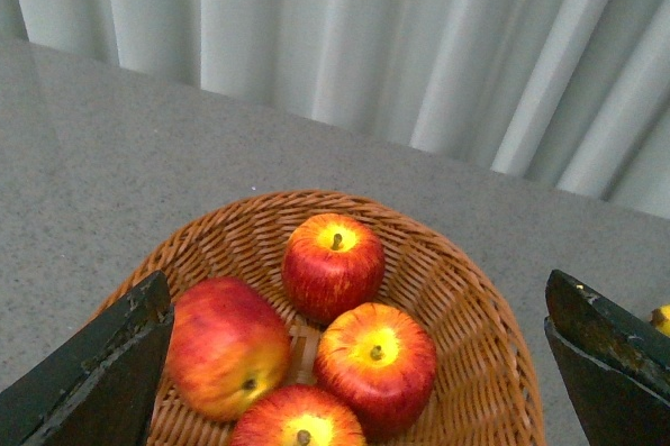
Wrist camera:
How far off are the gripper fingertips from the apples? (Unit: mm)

185mm.

